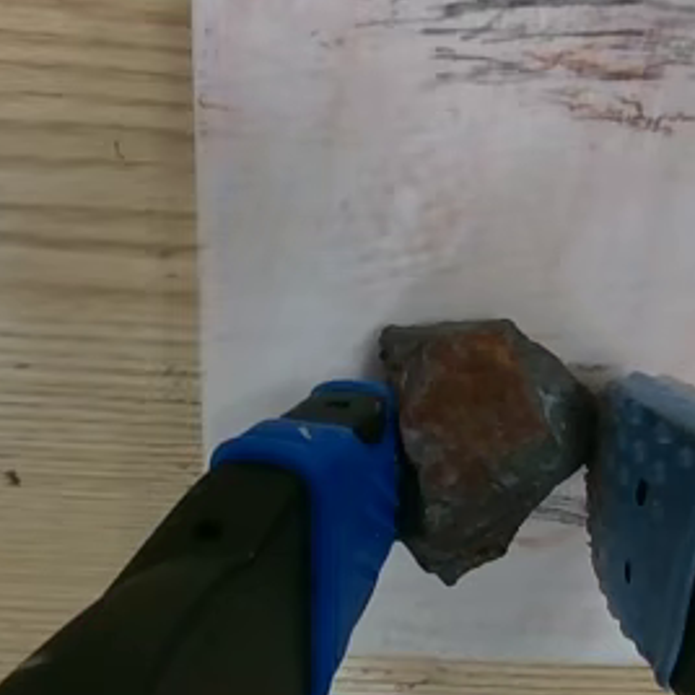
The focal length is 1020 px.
(1) Suppose the arm on whichever side of the frame is closer handles the reddish-brown mineral located at <470, 426>. Is that the left-side arm?
A) yes B) no
Solution: B
(2) Sliding the reddish-brown mineral located at <470, 426> straight sideways out of the frame, which way is the longer trip, right or left?
A) left B) right
Solution: A
